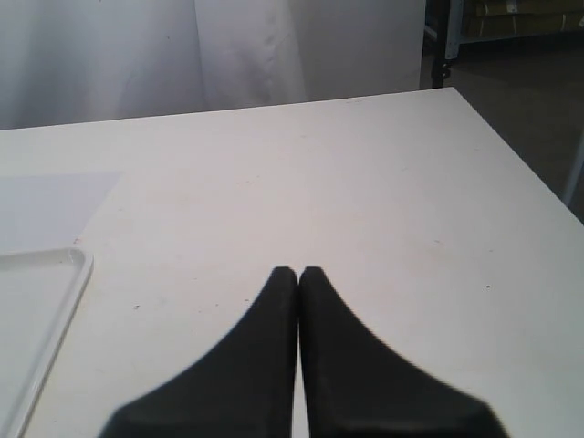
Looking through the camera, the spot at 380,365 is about 70mm away.
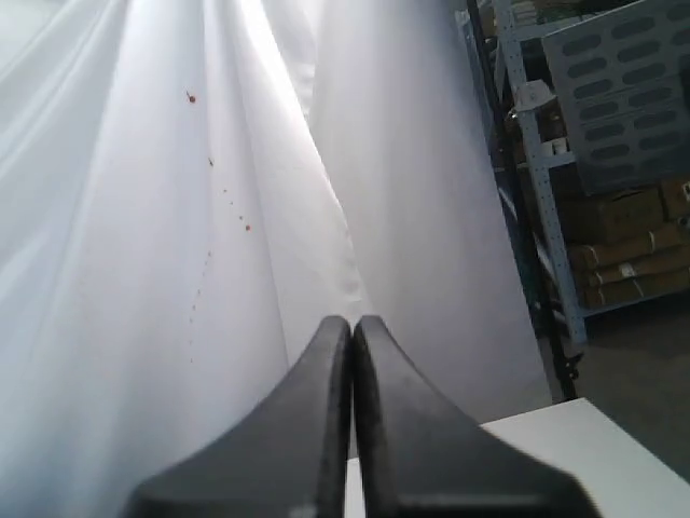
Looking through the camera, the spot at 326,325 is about 108mm away.
